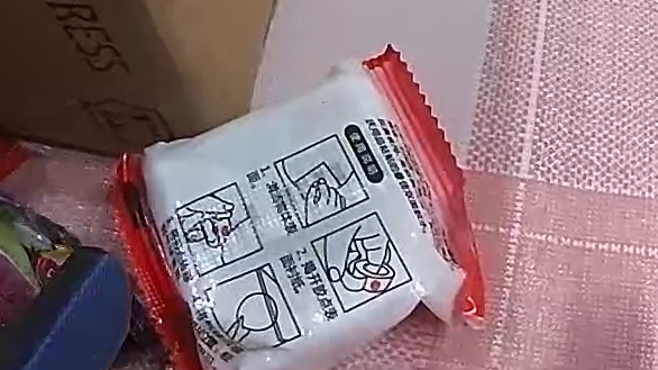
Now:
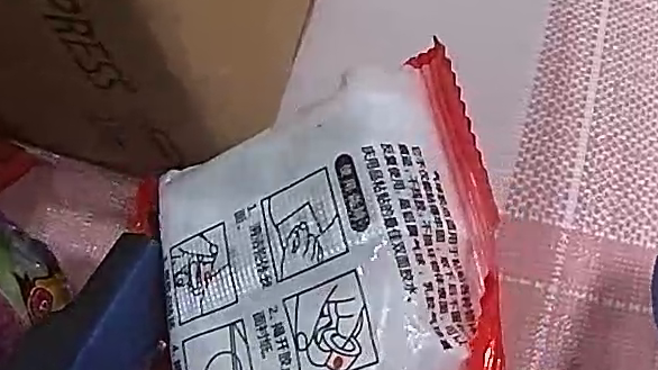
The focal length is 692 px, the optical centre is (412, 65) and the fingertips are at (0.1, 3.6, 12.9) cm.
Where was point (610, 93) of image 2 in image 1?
[555, 56]
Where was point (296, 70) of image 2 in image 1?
[268, 51]
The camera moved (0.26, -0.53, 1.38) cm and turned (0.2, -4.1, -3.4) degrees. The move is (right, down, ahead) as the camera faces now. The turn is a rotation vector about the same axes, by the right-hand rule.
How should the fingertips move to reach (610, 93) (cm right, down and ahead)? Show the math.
Match in image 1: (555, 56)
Lens distortion: small
Corrected for the turn = (555, 56) rotated by (-0.2, 4.1, 3.4) degrees = (608, 68)
Shift in y = 68 - 93 = -25 px
Pixels from centre = 68 - 65 = 3 px
Depth = (focal length * move down - pixels from centre * move ahead) / shift = (692 * (-0.53) - 3 * 1.38) / (-25) = (-366.76 - 4.14) / (-25) = -370.9 / (-25) = 14.8 cm
Right of the camera ≈ 4.4 cm
Down from the camera ≈ 0.6 cm
Offset = (right, down, depth) - fingertips = (4.4, 0.6, 14.8) - (0.1, 3.6, 12.9) = (4.3, -3.0, 1.9) cm
Between the fingers? no
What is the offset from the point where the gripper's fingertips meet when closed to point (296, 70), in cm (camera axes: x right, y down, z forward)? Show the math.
Match in image 1: (268, 51)
Lens distortion: too large to triangulate
Depth ≈ 14.9 cm
Right of the camera = (x - centre x) * depth / focal length = (296 - 412) * 14.9 / 692 = -2.5 cm
Down from the camera = (y - centre y) * depth / focal length = (70 - 65) * 14.9 / 692 = 0.1 cm
Offset = (right, down, depth) - fingertips = (-2.5, 0.1, 14.9) - (0.1, 3.6, 12.9) = (-2.6, -3.5, 2.0) cm
Between the fingers? no
